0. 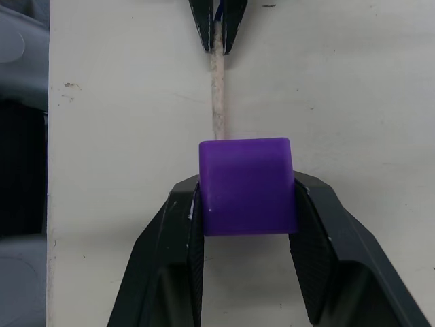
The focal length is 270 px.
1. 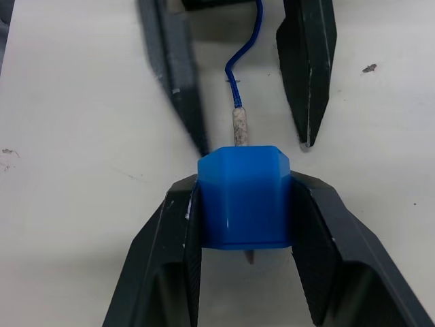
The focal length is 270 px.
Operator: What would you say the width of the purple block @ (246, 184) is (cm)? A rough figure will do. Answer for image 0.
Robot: 3
